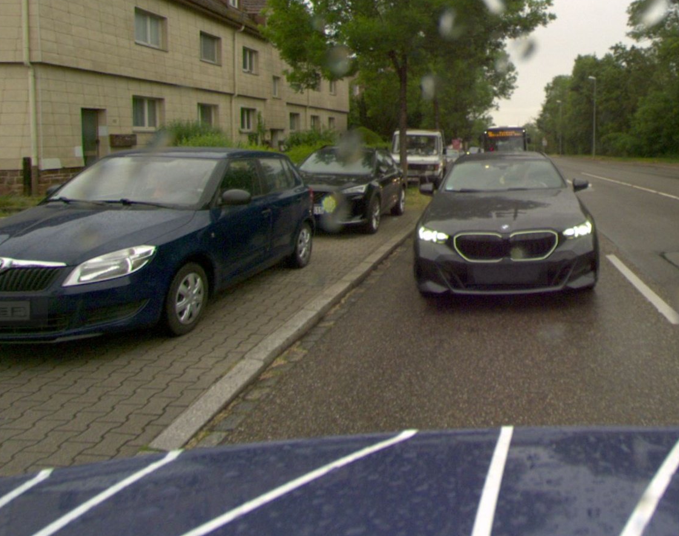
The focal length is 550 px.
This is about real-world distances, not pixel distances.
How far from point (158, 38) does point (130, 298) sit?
17166mm

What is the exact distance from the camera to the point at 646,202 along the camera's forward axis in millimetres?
13590

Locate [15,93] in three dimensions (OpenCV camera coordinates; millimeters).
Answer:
(-7227, -4240, 15214)

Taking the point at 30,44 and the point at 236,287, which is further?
the point at 30,44

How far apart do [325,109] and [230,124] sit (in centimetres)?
1325

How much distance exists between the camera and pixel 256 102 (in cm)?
2639

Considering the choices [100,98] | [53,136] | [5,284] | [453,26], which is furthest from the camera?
[100,98]

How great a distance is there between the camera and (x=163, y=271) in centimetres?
475

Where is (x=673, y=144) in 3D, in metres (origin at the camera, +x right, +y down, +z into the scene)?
(31.60, -11.00, 45.69)

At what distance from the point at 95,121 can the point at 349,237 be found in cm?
1039

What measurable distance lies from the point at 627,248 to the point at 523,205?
312cm

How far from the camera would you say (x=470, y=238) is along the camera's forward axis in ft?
16.8

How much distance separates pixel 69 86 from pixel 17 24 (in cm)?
179

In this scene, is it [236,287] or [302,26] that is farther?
[302,26]

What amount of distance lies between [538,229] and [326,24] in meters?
10.2

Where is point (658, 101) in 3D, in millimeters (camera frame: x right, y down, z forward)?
(28719, -14478, 43190)

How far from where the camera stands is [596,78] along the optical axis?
63.6 meters

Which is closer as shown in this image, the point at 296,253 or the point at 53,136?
the point at 296,253

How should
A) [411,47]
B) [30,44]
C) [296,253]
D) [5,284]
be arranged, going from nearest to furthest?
1. [5,284]
2. [296,253]
3. [411,47]
4. [30,44]

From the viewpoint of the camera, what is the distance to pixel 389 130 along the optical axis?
3761 cm

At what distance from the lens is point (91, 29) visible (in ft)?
53.0

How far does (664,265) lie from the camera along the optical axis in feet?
22.3

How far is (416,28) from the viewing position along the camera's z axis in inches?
463
